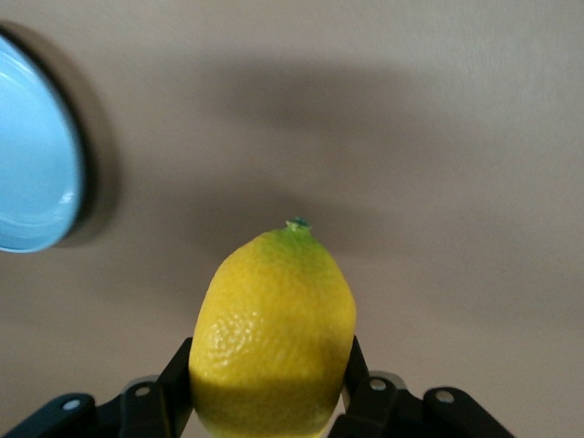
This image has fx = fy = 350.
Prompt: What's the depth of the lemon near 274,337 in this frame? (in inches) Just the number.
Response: 4.4

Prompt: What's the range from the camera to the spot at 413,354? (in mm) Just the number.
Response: 291

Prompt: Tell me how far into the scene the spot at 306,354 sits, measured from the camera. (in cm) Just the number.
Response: 11.4

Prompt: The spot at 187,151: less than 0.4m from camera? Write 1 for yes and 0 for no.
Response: 1

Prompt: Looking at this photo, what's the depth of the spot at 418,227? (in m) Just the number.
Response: 0.251

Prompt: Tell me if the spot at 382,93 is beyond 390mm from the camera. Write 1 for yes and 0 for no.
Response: 0

